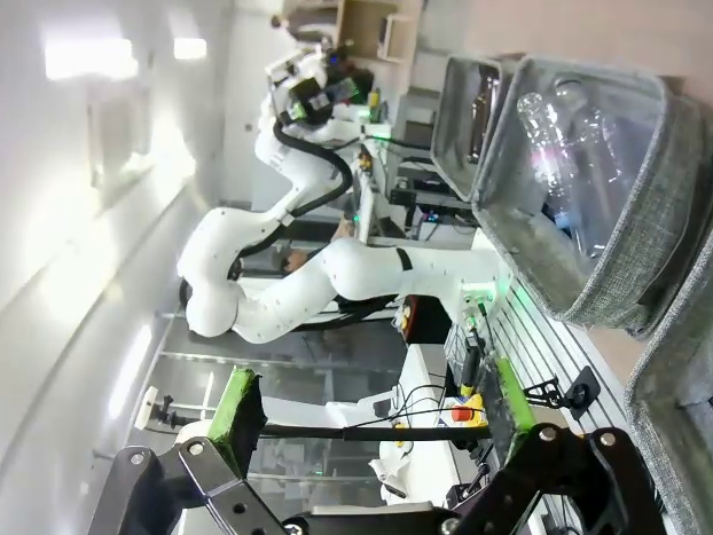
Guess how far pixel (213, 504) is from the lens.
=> 80 millimetres
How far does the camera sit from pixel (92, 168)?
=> 2132 millimetres
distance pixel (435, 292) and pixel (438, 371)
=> 274 millimetres
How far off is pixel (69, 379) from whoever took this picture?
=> 2018 millimetres
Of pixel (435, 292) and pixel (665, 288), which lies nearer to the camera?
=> Pixel (665, 288)
